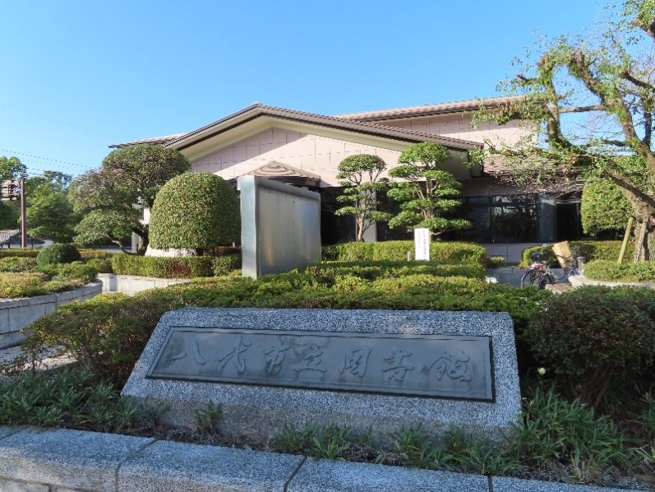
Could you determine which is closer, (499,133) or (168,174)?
(168,174)

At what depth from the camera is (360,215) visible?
55.2 ft

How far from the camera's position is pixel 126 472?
103 inches

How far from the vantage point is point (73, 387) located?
3637 mm

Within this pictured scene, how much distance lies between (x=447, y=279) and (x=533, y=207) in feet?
45.8

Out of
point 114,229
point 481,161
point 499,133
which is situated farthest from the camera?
point 499,133

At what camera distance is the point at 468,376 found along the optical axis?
3.21 m

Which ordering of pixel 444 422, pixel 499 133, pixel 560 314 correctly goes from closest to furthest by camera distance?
pixel 444 422
pixel 560 314
pixel 499 133

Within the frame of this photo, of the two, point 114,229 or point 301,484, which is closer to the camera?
point 301,484

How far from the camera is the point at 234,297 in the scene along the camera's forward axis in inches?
194

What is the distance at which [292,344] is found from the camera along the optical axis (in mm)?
3719

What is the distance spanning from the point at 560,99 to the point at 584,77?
0.57 metres

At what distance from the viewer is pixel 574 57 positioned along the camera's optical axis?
954 cm

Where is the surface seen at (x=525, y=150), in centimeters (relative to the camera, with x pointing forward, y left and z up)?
(1091, -458, 221)

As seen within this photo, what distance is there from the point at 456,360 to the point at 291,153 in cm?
1616

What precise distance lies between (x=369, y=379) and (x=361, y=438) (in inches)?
17.4

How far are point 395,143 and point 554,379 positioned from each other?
47.0 ft

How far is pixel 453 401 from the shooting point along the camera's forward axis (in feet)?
10.0

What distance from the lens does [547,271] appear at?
12.6m

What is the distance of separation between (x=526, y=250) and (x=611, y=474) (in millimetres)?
14836

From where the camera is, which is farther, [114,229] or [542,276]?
[114,229]

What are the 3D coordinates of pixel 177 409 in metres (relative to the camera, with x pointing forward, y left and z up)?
(3.47, 1.11, -1.20)

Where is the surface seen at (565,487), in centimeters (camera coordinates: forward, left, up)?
(230, -116, -118)
